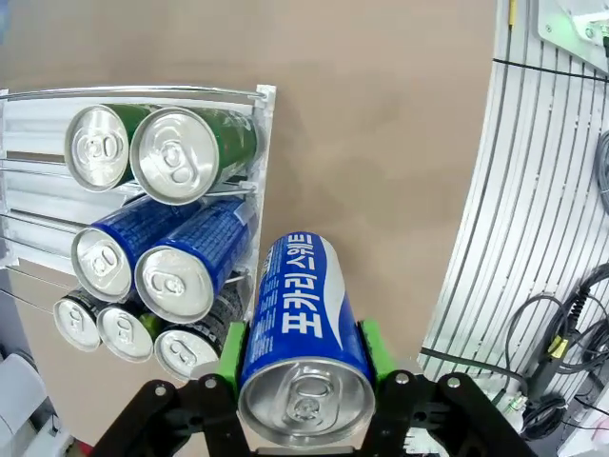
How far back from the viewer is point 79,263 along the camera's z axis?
19.7cm

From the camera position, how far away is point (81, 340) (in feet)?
0.790

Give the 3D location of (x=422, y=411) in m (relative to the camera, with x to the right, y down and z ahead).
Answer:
(0.038, 0.058, 0.095)

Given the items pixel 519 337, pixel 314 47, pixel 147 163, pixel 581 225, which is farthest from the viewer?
pixel 519 337

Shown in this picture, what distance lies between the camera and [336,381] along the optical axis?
0.359 feet

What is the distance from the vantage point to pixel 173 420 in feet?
0.301

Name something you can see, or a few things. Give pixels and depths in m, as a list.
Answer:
- brown table (381,143): 0.297 m
- blue can (300,315): 0.125 m

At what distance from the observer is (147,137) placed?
0.167m

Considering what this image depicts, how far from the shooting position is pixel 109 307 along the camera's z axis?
22.2cm

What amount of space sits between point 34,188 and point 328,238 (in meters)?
0.360

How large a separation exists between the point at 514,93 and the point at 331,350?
0.460 metres

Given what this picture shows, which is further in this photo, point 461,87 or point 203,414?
point 461,87

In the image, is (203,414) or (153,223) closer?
(203,414)

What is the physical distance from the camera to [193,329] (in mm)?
227

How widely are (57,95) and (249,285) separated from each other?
30.7 cm

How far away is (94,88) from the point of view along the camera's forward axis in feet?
0.945

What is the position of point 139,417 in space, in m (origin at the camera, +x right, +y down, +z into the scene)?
(-0.050, 0.056, 0.083)

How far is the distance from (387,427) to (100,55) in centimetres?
38.6
